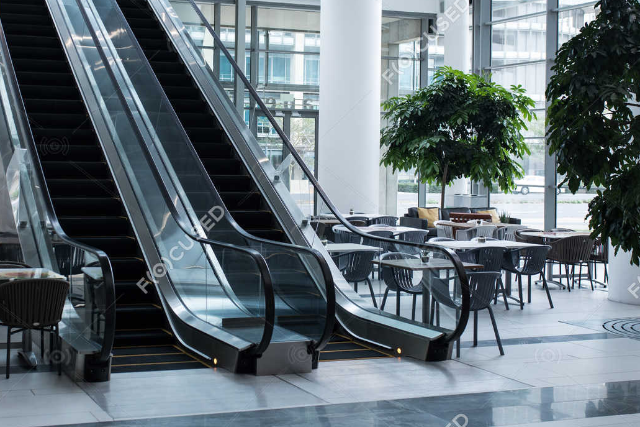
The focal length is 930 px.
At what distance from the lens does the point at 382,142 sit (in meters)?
16.7

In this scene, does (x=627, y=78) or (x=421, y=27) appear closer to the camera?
(x=627, y=78)

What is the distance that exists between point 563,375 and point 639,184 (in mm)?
2292

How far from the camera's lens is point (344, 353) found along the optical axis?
844 cm

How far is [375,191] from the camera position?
50.3 ft

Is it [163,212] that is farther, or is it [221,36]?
[221,36]

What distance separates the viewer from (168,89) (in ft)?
39.7

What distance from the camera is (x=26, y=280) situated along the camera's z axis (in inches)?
277

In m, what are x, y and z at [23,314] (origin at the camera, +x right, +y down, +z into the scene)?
(-2.31, 0.79, 7.14)

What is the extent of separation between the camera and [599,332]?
10.1 meters

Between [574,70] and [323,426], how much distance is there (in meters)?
4.94

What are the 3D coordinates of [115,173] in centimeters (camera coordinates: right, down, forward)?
(-225, -44, 1007)

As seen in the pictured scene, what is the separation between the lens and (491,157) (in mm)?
15917

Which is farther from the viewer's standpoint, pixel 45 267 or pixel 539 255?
pixel 539 255

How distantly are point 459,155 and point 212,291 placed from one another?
8501 millimetres

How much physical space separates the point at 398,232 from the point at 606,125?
12.3 ft

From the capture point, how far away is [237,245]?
835cm

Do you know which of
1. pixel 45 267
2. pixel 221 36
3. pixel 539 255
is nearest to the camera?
pixel 45 267

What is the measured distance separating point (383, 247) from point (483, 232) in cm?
568

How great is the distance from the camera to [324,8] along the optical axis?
14928 mm

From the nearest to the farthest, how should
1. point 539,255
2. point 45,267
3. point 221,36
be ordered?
point 45,267 < point 539,255 < point 221,36

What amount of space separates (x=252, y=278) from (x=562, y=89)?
3.83 metres

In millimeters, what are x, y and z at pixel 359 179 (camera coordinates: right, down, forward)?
(634, -546, 15049)
